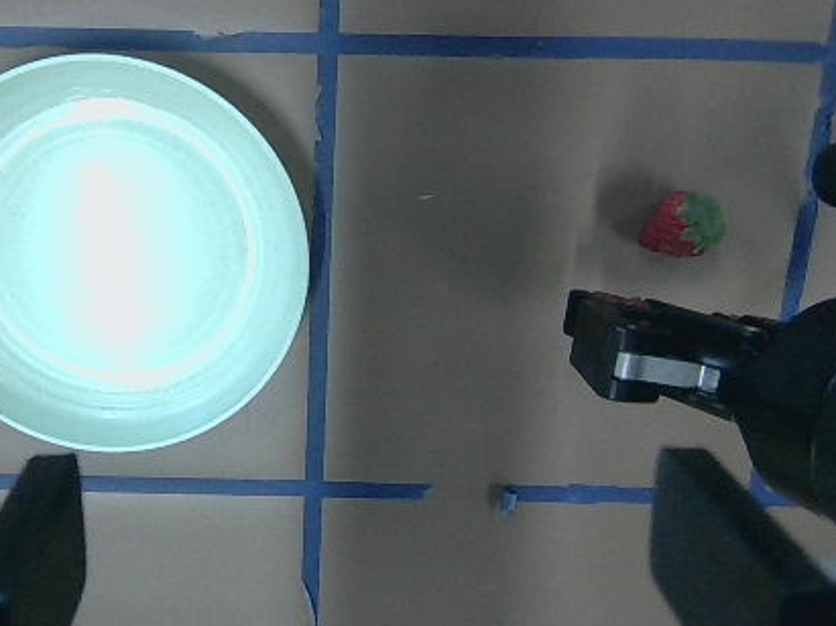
Q: So in this frame, is the gripper off to the right or the left of the strawberry at (x=684, y=226)? Answer in JSON.
A: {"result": "left"}
Q: Compared with the strawberry at (x=684, y=226), is the plate at (x=102, y=236) further right or left in the photo? Answer in JSON.
A: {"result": "left"}
Q: After the gripper moves 20 in in its pointing direction, are the fingertips beyond the point level with the plate at (x=102, y=236)? Answer in JSON.
A: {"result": true}
